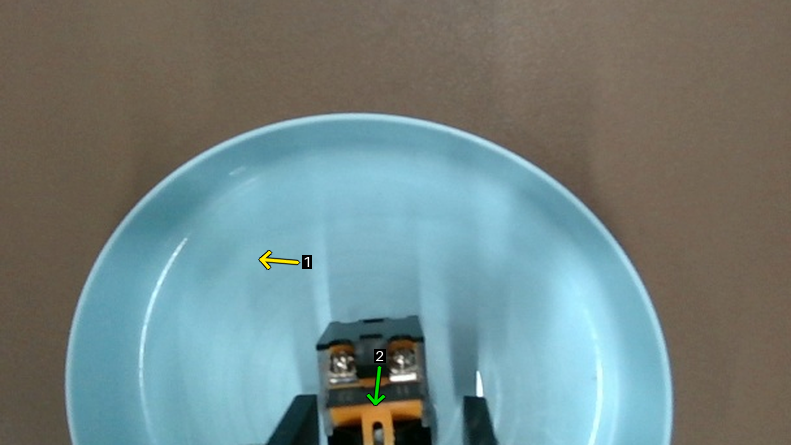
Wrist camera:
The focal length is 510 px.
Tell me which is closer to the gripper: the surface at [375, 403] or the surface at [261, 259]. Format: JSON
{"answer": "surface at [375, 403]"}
